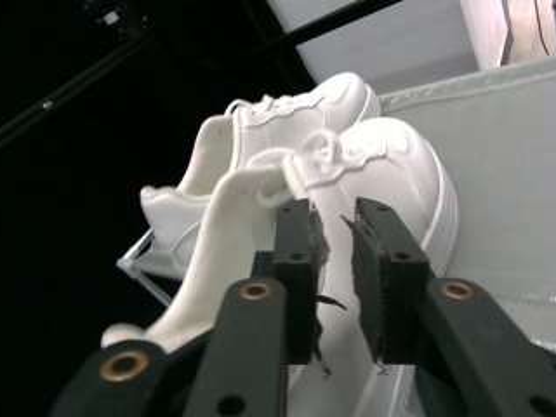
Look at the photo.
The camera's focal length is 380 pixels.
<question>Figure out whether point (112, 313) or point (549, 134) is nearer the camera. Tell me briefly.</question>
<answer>Point (549, 134), I think.</answer>
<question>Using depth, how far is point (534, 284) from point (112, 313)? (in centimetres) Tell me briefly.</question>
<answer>About 124.7 cm.</answer>
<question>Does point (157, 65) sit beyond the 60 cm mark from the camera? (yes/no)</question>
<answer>yes</answer>
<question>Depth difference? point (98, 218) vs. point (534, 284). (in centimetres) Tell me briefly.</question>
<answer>Point (98, 218) sits 100.1 cm further back.</answer>
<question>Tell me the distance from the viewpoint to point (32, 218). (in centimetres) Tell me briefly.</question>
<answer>About 107.2 cm.</answer>
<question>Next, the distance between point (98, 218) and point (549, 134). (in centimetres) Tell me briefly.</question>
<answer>Straight line: 119.1 cm.</answer>
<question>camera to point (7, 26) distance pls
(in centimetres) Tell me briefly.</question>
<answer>The depth is 105.2 cm.</answer>
